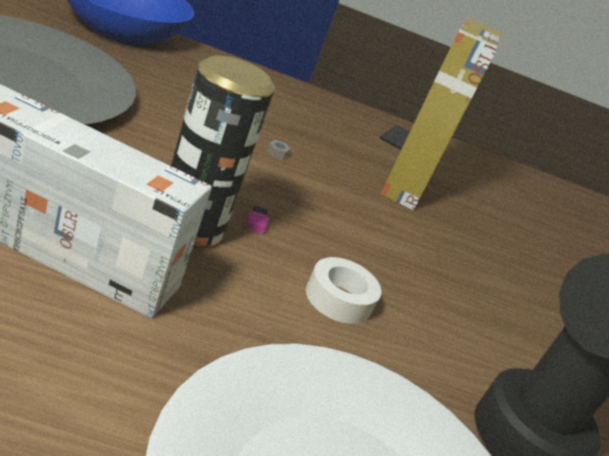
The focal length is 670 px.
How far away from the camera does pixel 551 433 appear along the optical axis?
410mm

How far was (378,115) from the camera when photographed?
2.850 feet

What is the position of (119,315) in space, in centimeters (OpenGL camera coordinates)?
(-11.5, -5.5, -41.5)

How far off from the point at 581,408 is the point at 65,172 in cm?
33.7

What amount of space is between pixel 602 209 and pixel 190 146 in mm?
625

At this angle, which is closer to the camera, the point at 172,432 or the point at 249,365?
the point at 172,432

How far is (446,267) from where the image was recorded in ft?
1.988

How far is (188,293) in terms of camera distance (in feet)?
1.494

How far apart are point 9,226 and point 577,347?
0.354 meters

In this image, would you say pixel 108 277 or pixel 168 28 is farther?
pixel 168 28

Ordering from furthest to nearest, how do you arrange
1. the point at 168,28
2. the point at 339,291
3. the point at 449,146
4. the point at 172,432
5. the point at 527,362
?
the point at 449,146, the point at 168,28, the point at 527,362, the point at 339,291, the point at 172,432

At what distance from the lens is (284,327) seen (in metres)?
0.461

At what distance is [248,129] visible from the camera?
44.9 cm

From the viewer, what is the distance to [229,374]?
386 millimetres

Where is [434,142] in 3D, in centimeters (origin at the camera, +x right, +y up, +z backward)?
(12.4, 8.1, -64.0)

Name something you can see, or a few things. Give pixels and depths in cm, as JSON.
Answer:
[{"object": "plug", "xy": [258, 219], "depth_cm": 54.6}, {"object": "can", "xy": [222, 135], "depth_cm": 44.5}, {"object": "bowl", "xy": [132, 26], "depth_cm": 72.5}]

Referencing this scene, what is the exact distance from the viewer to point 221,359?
390 mm

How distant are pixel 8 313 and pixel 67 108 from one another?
10.14 inches
